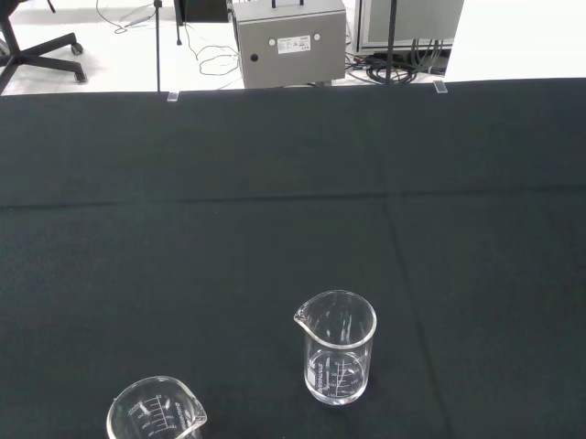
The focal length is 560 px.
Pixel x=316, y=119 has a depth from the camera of 96 cm.
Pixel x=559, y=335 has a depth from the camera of 62 cm.
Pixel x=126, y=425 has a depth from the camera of 46 cm.
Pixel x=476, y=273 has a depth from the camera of 68 cm.
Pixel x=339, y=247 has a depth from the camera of 72 cm.
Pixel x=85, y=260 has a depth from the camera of 71 cm.
